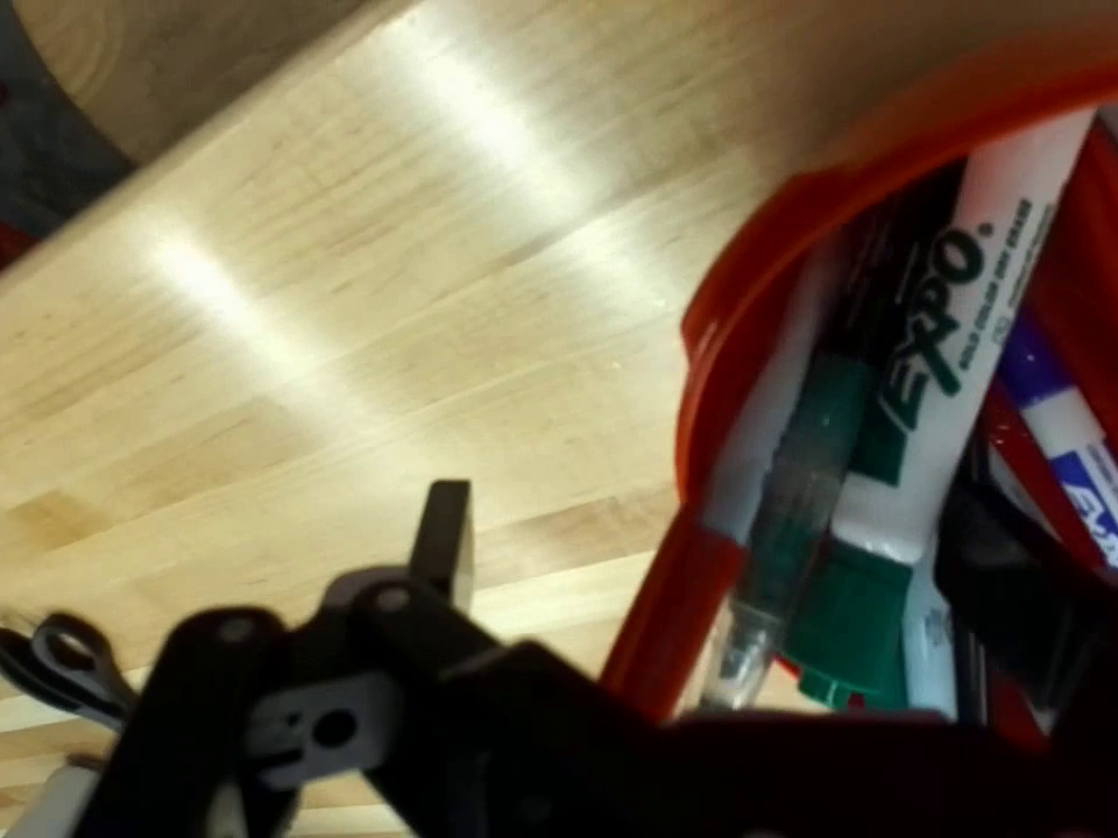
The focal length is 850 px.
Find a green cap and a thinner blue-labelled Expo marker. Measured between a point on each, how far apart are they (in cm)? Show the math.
Green cap: pixel (847, 618), depth ≈ 15.7 cm
Thinner blue-labelled Expo marker: pixel (1048, 399), depth ≈ 16.5 cm
Gap across the image ≈ 5.8 cm
Depth gap = 16.5 − 15.7 = 0.8 cm
Straight-line distance = √(gap across the image² + depth gap²) = √(5.8² + 0.8²) = 5.9 cm
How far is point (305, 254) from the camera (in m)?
0.24
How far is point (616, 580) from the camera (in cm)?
29.3
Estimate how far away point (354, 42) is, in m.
0.20
